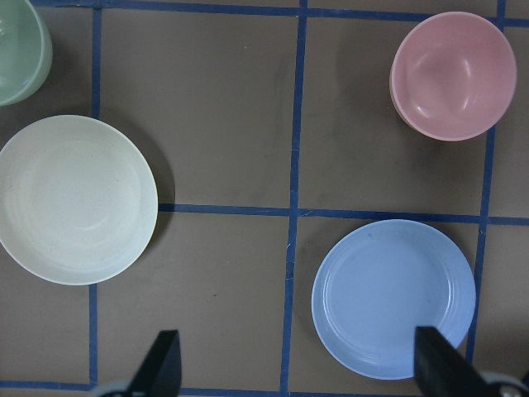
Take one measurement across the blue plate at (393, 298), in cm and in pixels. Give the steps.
Actual span ≈ 20.2 cm
Opposite edges: (322, 342), (462, 252)
Apparent span = √((462 - 322)² + (342 - 252)²) = 166 px
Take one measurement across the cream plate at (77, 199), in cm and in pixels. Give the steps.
Actual span ≈ 20.2 cm
Opposite edges: (78, 116), (78, 285)
Apparent span = 285 - 116 = 169 px
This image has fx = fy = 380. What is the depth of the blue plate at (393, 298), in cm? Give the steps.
Depth = focal length · actual span / apparent span = 380 · 20.2 / 166 = 46.2 cm
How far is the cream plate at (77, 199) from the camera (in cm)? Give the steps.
Depth = focal length · actual span / apparent span = 380 · 20.2 / 169 = 45.4 cm
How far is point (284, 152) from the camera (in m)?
0.474
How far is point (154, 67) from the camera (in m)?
0.464
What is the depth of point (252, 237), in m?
0.483
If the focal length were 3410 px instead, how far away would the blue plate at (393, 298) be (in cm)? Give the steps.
Depth = focal length · actual span / apparent span = 3410 · 20.2 / 166 = 415.0 cm
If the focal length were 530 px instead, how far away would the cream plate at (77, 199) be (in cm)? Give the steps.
Depth = focal length · actual span / apparent span = 530 · 20.2 / 169 = 63.3 cm
